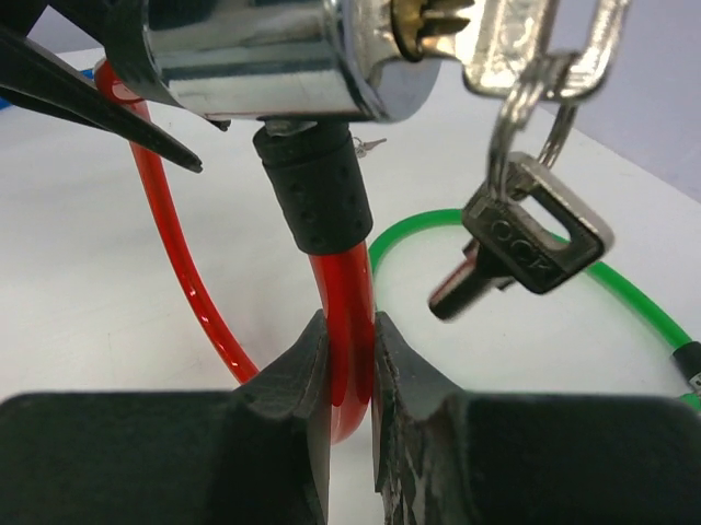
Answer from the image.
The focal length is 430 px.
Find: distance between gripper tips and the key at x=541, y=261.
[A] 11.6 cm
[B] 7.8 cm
[B]
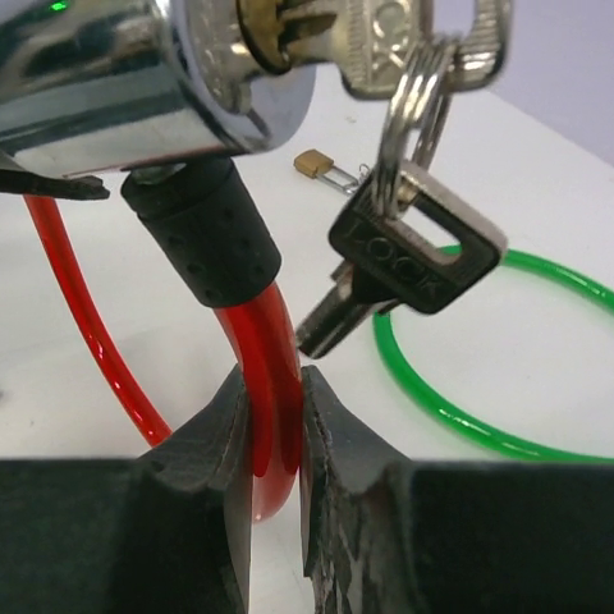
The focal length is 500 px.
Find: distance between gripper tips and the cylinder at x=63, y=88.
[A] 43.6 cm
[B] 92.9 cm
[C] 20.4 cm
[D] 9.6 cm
[D]
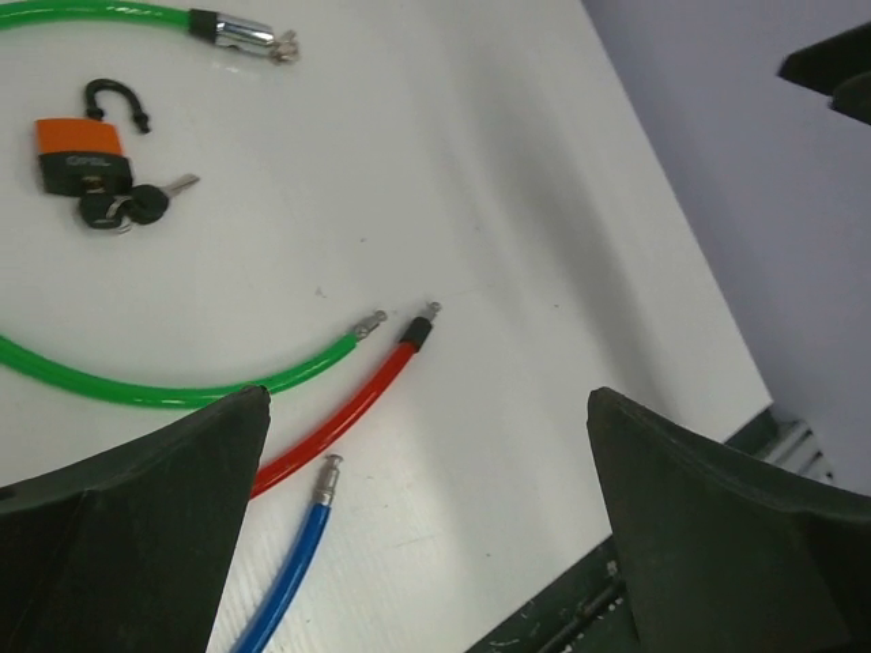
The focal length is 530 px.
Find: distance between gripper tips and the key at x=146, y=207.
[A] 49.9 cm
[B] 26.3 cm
[B]
